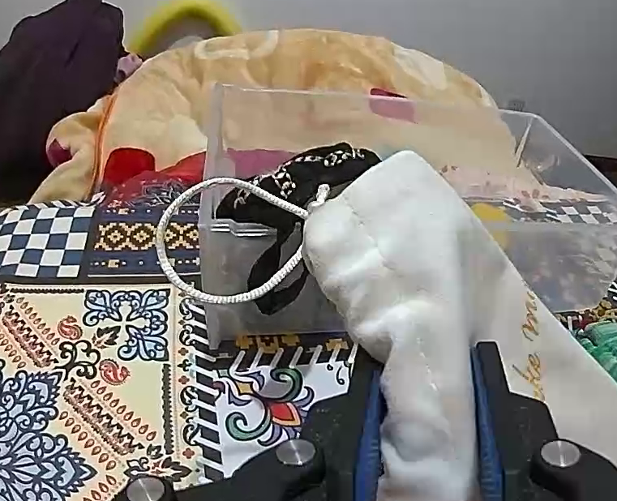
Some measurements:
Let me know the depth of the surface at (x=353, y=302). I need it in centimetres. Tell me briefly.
The surface at (x=353, y=302) has a depth from the camera of 11.0 cm.
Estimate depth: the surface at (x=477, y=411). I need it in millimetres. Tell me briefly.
The z-distance from the camera to the surface at (x=477, y=411) is 96 mm.
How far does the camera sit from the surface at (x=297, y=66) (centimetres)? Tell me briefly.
The surface at (x=297, y=66) appears at a camera distance of 81.5 cm.
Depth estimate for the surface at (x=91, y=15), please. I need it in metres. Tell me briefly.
The range from the camera to the surface at (x=91, y=15) is 0.828 m.
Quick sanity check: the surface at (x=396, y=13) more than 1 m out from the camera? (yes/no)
Yes.
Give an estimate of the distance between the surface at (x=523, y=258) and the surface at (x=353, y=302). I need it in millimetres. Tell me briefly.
The estimated distance from the surface at (x=353, y=302) to the surface at (x=523, y=258) is 170 mm.
